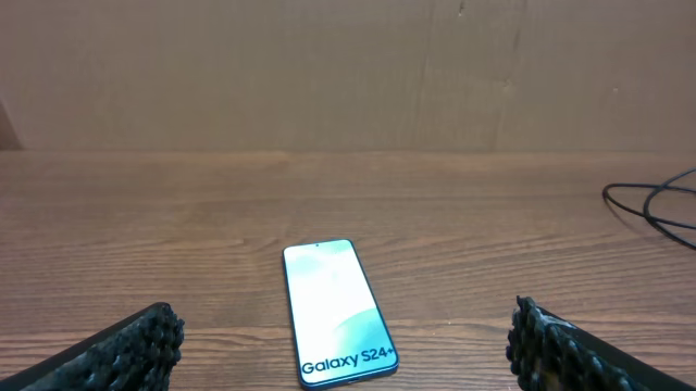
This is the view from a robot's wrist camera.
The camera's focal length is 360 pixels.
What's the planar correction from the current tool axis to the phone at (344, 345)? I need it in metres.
0.003 metres left, 0.152 metres down
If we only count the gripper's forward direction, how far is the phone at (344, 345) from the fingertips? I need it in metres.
0.123 metres
